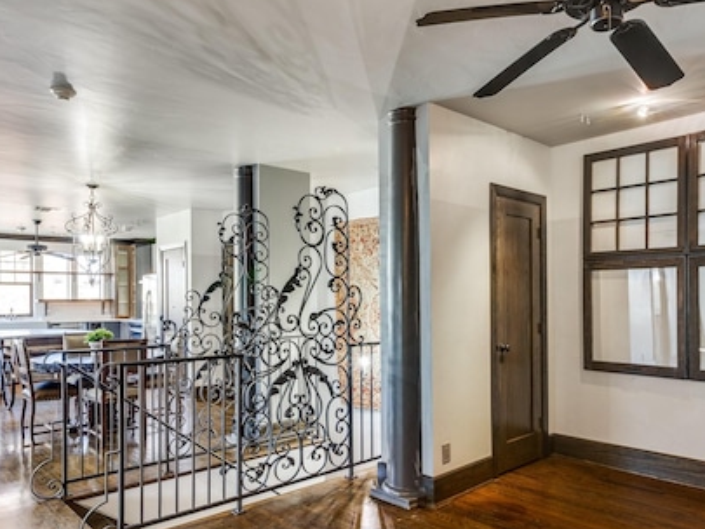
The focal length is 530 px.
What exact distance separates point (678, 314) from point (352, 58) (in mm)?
3043

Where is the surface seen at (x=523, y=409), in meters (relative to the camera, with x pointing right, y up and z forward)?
(1.39, -1.19, 4.20)

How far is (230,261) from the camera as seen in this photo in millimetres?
5355

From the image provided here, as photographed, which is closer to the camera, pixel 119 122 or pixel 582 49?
pixel 582 49

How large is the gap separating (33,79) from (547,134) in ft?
11.9

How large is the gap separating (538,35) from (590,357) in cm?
279

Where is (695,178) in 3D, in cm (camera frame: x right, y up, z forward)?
(254, 63, 384)

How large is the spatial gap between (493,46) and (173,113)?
2.23 m

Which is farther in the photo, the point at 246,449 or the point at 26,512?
the point at 246,449

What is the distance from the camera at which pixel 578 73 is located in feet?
10.2

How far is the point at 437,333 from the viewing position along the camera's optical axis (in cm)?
356

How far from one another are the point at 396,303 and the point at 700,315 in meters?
2.27

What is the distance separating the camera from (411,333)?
140 inches

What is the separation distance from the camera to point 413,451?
3489mm

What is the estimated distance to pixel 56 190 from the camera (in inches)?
245

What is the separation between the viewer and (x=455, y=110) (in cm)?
372

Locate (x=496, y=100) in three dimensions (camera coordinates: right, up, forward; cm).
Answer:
(97, 109, 352)

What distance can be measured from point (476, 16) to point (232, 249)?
3.23 metres

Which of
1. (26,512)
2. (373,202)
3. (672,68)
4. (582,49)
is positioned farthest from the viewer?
(373,202)

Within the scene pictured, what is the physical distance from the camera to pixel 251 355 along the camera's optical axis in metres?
4.03

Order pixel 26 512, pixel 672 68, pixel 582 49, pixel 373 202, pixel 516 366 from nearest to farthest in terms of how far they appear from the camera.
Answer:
pixel 672 68, pixel 582 49, pixel 26 512, pixel 516 366, pixel 373 202

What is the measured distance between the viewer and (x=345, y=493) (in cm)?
369

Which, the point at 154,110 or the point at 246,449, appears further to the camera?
the point at 246,449
